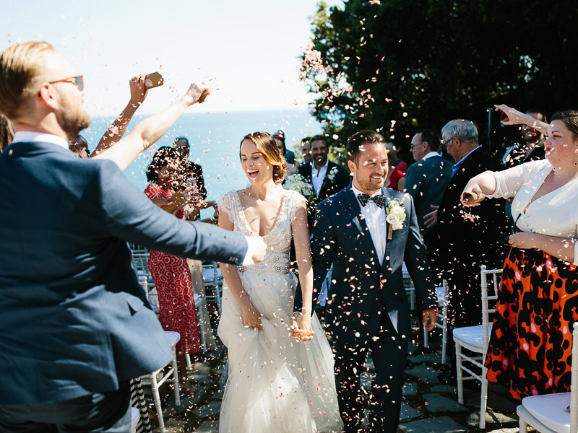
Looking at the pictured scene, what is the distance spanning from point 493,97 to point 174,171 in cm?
832

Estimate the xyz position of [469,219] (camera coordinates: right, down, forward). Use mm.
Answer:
(1599, 22, 4444)

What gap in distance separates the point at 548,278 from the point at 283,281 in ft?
5.69

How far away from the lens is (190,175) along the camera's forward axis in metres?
5.72

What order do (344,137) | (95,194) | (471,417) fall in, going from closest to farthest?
(95,194)
(471,417)
(344,137)

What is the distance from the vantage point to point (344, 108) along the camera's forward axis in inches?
483

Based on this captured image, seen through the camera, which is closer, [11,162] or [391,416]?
[11,162]

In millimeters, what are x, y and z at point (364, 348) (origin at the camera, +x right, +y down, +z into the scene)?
(509, 894, 3385)

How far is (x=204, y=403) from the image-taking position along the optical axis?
438 cm

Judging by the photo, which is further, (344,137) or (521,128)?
(344,137)

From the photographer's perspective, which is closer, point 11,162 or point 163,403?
point 11,162

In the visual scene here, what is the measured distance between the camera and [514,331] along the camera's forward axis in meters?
3.44

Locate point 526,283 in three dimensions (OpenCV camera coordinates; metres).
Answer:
(1.57, 0.45, 3.32)

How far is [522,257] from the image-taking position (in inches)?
133

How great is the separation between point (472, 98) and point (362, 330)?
8.85 meters

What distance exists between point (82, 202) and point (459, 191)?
3.66m

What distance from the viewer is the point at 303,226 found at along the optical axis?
3.55m

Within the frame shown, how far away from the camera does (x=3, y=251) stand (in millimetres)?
1523

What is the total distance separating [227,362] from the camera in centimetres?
381

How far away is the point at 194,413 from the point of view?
4.22 metres

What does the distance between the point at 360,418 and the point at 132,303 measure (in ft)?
7.62

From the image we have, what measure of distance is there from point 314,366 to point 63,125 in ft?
9.12

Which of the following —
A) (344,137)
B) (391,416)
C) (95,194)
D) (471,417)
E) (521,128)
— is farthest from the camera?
(344,137)
